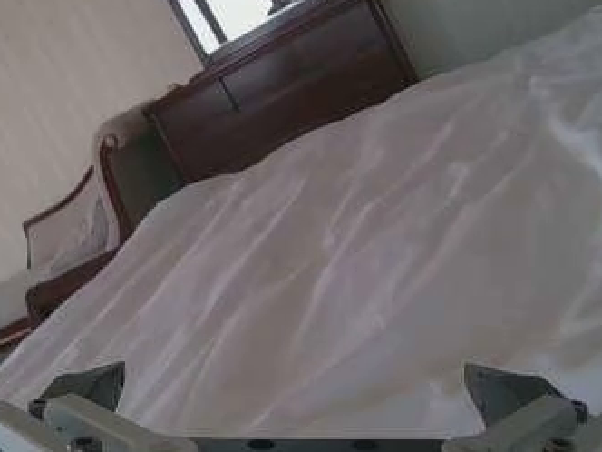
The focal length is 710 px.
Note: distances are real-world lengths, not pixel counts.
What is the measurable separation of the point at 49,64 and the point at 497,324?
364.2cm

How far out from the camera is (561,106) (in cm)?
88.6

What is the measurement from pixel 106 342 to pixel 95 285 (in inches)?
12.76

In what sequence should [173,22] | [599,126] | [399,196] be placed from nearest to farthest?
[599,126] → [399,196] → [173,22]

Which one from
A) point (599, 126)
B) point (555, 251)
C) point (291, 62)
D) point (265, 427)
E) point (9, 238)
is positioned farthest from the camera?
point (9, 238)

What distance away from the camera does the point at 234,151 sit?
10.516 feet

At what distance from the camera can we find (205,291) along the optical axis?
0.843 meters

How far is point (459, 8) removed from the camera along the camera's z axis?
3313 mm

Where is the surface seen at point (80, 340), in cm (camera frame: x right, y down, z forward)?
(-29.4, 15.3, 93.8)

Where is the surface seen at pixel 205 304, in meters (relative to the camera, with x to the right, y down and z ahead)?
(-0.107, 0.088, 0.799)

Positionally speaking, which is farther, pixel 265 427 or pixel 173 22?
pixel 173 22

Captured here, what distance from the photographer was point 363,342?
0.535 meters

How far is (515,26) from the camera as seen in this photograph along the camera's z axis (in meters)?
3.300

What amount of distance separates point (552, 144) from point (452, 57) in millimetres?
2751

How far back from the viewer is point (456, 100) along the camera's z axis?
1.246 m

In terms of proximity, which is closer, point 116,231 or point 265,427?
point 265,427

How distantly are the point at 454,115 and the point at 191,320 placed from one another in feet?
1.936

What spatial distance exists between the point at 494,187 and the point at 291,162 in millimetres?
701

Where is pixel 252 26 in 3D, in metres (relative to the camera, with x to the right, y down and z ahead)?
(-0.234, -0.971, 3.439)

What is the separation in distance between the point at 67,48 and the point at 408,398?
3.608 metres

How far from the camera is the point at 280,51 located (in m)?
3.028

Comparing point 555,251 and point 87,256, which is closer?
point 555,251

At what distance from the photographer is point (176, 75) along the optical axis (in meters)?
3.610
